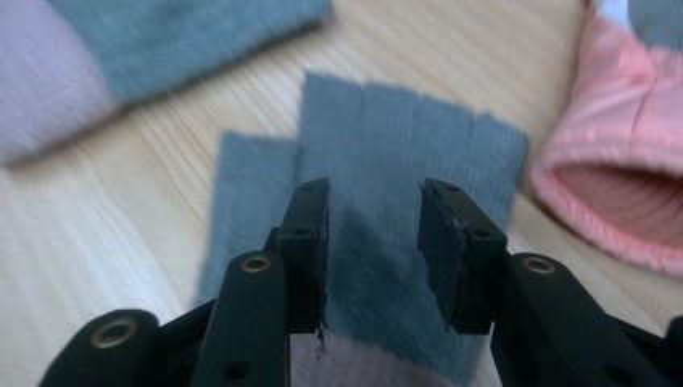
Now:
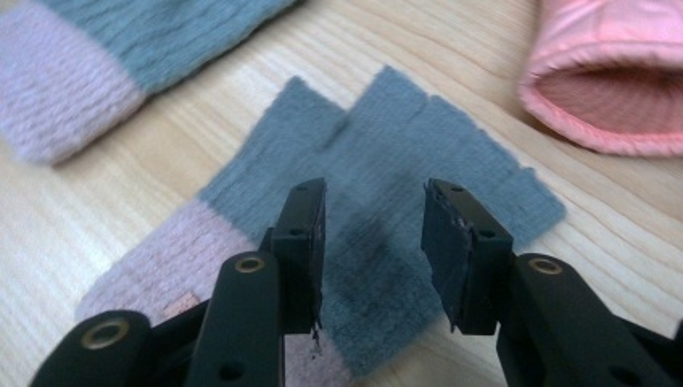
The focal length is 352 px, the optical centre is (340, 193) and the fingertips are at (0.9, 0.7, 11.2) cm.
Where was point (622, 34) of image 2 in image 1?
[665, 137]
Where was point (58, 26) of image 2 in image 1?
[47, 19]
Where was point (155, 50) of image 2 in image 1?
[140, 58]
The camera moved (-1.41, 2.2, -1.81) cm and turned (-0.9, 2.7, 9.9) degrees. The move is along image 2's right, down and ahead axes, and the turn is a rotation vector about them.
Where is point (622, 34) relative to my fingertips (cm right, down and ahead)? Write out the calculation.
Same point in image 1: (665, 137)
Lens distortion: small
Corrected for the turn = (665, 137) rotated by (0.9, -2.7, -9.9) degrees = (623, 82)
Parallax in y = 82 − 34 = 48 px
Pixels from centre = 82 − 193 = -111 px
Depth = (focal length × move down − pixels from centre × move ahead) ÷ parallax = (352 × 2.2 − (-111) × (-1.81)) ÷ 48 = (774.4 − 200.91) ÷ 48 = 573.49 ÷ 48 = 11.9 cm
Right of the camera = (x − centre x) × depth ÷ focal length = (622 − 340) × 11.9 ÷ 352 = 9.5 cm
Down from the camera = (y − centre y) × depth ÷ focal length = (34 − 193) × 11.9 ÷ 352 = -5.4 cm
Offset = (right, down, depth) − fingertips = (9.5, -5.4, 11.9) − (0.9, 0.7, 11.2) = (8.6, -6.1, 0.7) cm
Would closing now pinch that exact spot? no
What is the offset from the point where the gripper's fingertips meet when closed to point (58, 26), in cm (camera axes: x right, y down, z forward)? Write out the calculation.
Same point in image 1: (47, 19)
Lens distortion: small
Corrected for the turn = (47, 19) rotated by (0.9, -2.7, -9.9) degrees = (-12, 62)
Parallax in x = -12 − 58 = -70 px
Pixels from centre = -12 − 340 = -352 px
Depth = (focal length × move right − pixels from centre × move ahead) ÷ parallax = (352 × (-1.41) − (-352) × (-1.81)) ÷ (-70) = (-496.32 − 637.12) ÷ (-70) = -1133.44 ÷ (-70) = 16.2 cm
Right of the camera ≈ -13.2 cm
Down from the camera ≈ -7.7 cm
Offset = (right, down, depth) − fingertips = (-13.2, -7.7, 16.2) − (0.9, 0.7, 11.2) = (-14.1, -8.4, 5.0) cm
Would closing now pinch that exact spot? no
